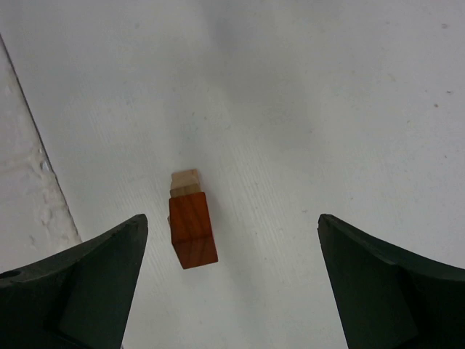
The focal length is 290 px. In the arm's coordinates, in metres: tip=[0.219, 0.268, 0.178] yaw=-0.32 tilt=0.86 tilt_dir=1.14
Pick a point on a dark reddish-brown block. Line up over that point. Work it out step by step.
Dark reddish-brown block: pixel (192, 241)
Spot straight below the gripper: (217, 190)
Gap right in the picture ≈ -0.024 m
Gap up in the picture ≈ -0.026 m
Picture right, in the arm's axes = (cos(yaw), sin(yaw)) = (cos(-0.32), sin(-0.32)) = (0.949, -0.315)
Picture up, in the arm's axes = (-sin(yaw), cos(yaw)) = (0.315, 0.949)
Move = gap right * picture right + gap up * picture up = -0.024 * (0.949, -0.315) + (-0.026) * (0.315, 0.949) = (-0.031, -0.017) m
New position = tip + move = (0.219, 0.268) + (-0.031, -0.017) = (0.188, 0.251) m
Distance to move = sqrt((-0.031)^2 + (-0.017)^2) = 0.035 m
Lined up before moving (within 0.02 m)? 0.035 >= 0.02, so no
